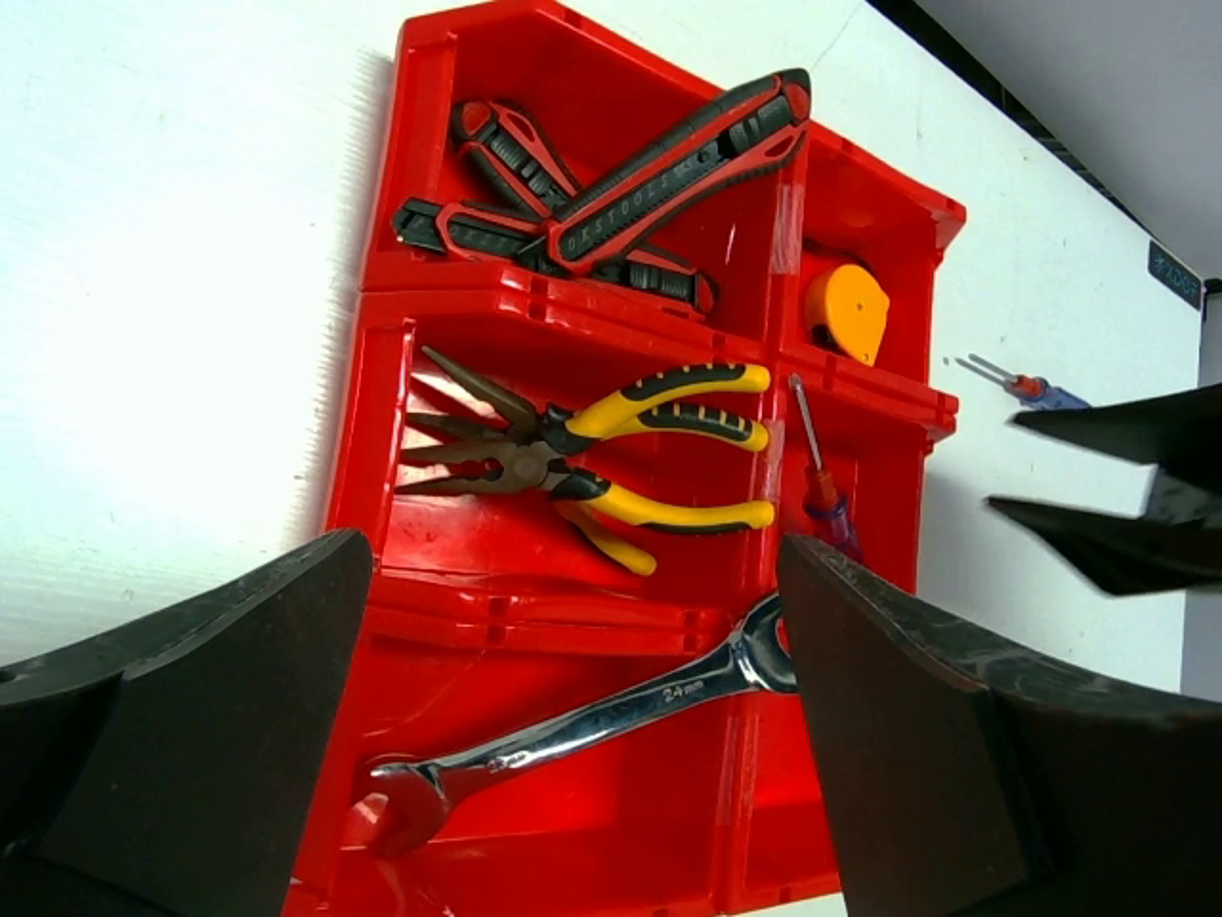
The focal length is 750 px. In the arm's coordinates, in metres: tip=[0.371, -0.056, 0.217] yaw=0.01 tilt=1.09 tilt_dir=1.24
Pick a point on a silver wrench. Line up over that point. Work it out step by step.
Silver wrench: pixel (594, 723)
Where the gripper would land: (335, 548)
Error right in the picture ~ 0.093 m
Error up in the picture ~ -0.072 m
Picture right, in the arm's axes = (cos(yaw), sin(yaw)) = (cos(0.01), sin(0.01)) = (1.000, 0.010)
Picture up, in the arm's axes = (-sin(yaw), cos(yaw)) = (-0.010, 1.000)
Move = error right * picture right + error up * picture up = 0.093 * (1.000, 0.010) + (-0.072) * (-0.010, 1.000) = (0.094, -0.071) m
Goal = tip + move = (0.371, -0.056) + (0.094, -0.071) = (0.465, -0.127) m
Distance to move = sqrt(0.094**2 + (-0.071)**2) = 0.118 m
Lined up before moving (within 0.02 m)? 0.118 >= 0.02, so no
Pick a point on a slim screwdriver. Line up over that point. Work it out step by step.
Slim screwdriver: pixel (820, 488)
Where the gripper would land: (335, 548)
Error right in the picture ~ 0.225 m
Error up in the picture ~ 0.031 m
Picture right, in the arm's axes = (cos(yaw), sin(yaw)) = (cos(0.01), sin(0.01)) = (1.000, 0.010)
Picture up, in the arm's axes = (-sin(yaw), cos(yaw)) = (-0.010, 1.000)
Move = error right * picture right + error up * picture up = 0.225 * (1.000, 0.010) + 0.031 * (-0.010, 1.000) = (0.225, 0.033) m
Goal = tip + move = (0.371, -0.056) + (0.225, 0.033) = (0.596, -0.023) m
Distance to move = sqrt(0.225**2 + 0.033**2) = 0.227 m
Lined up before moving (within 0.02 m)? 0.227 >= 0.02, so no
